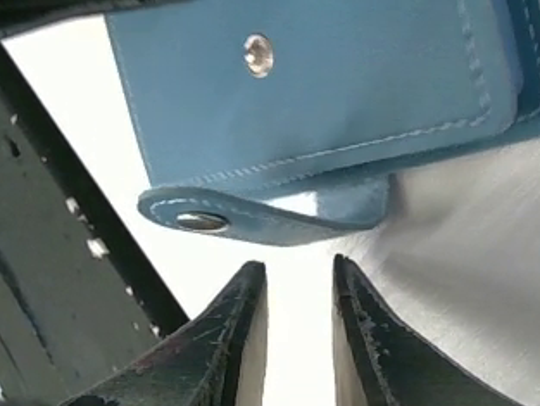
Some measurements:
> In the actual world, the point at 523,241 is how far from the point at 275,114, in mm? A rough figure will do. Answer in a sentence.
The direct distance between the point at 523,241 and the point at 275,114 works out to 55 millimetres.
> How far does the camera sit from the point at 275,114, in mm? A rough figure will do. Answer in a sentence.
From where the picture was taken, the point at 275,114 is about 139 millimetres away.
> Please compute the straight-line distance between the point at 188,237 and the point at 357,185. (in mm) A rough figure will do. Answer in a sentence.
The estimated distance from the point at 357,185 to the point at 188,237 is 73 millimetres.
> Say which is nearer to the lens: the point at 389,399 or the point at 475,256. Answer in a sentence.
Of the two, the point at 389,399 and the point at 475,256, the one nearest the camera is the point at 389,399.
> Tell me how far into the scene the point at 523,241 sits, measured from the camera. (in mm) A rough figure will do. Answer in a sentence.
The point at 523,241 appears at a camera distance of 125 millimetres.
